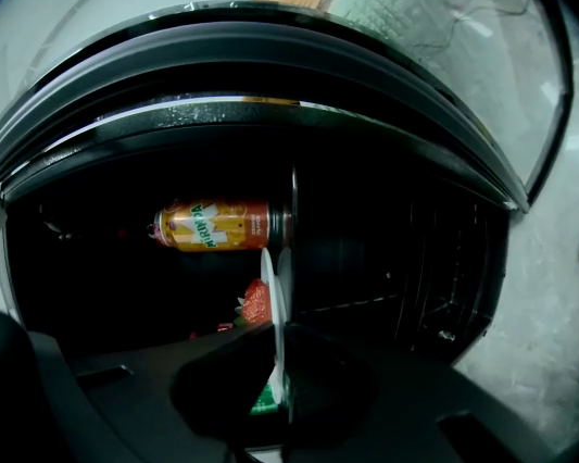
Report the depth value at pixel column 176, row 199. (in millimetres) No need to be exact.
140 millimetres.

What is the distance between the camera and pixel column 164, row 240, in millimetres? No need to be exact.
139 millimetres.

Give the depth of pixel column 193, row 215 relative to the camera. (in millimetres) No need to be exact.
135 millimetres.

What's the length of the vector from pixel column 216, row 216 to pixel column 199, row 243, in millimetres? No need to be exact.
32 millimetres.

